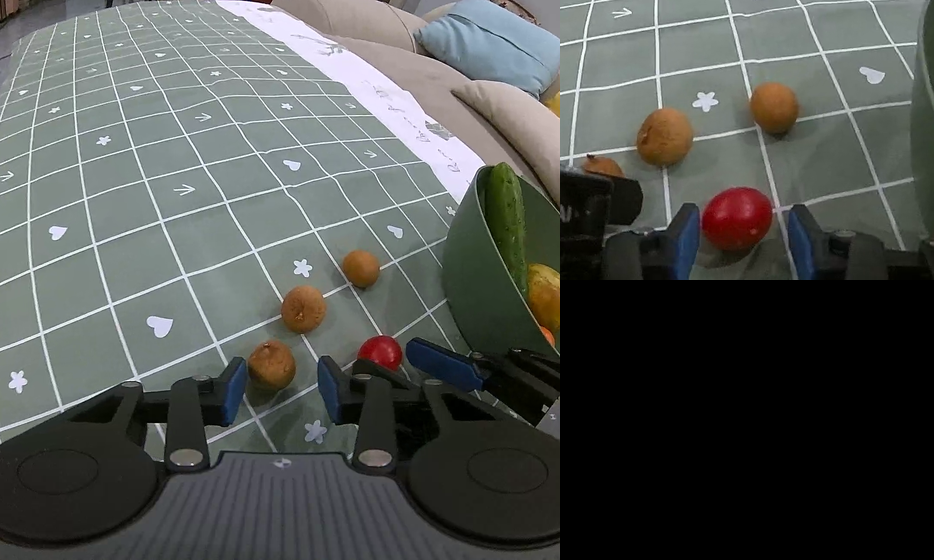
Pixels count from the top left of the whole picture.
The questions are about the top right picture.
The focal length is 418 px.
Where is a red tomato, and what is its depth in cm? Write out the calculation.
Pixel: (736, 219)
Edges: (709, 244), (764, 195)
Apparent span = sqrt((764 - 709)**2 + (244 - 195)**2) = 74 px
Actual span ~ 3.0 cm
Distance from the camera = focal length * actual span / apparent span = 418 * 3.0 / 74 = 16.9 cm
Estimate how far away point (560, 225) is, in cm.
8.0
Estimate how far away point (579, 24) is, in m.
0.275
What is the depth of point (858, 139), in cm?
20.6
